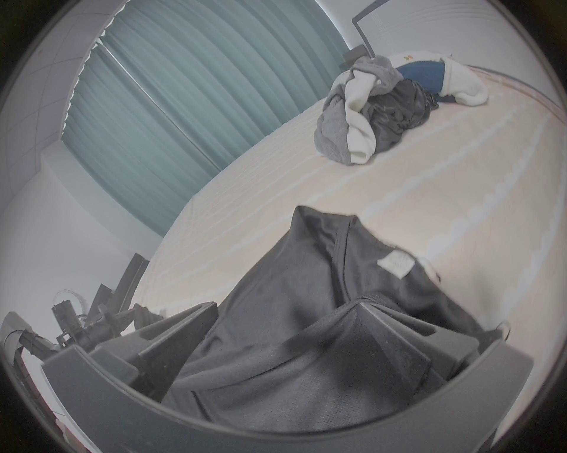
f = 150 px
The z-distance from the camera to the surface at (298, 215) is 0.183 metres.
The straight-line distance between the surface at (237, 118) and the surface at (301, 213) is 1.480 metres.
Between the surface at (355, 143) and the surface at (145, 263), the one that lies farther from the camera is the surface at (145, 263).
The z-distance from the camera to the surface at (326, 226) is 0.171 metres.
The surface at (237, 118) is at a depth of 1.194 metres.
The direct distance between the surface at (145, 263) and the surface at (326, 226) works out to 2.628 metres.
From the surface at (362, 194) to the surface at (355, 143) it is 0.090 metres.
The estimated depth of the surface at (362, 194) from the camera is 0.184 metres.
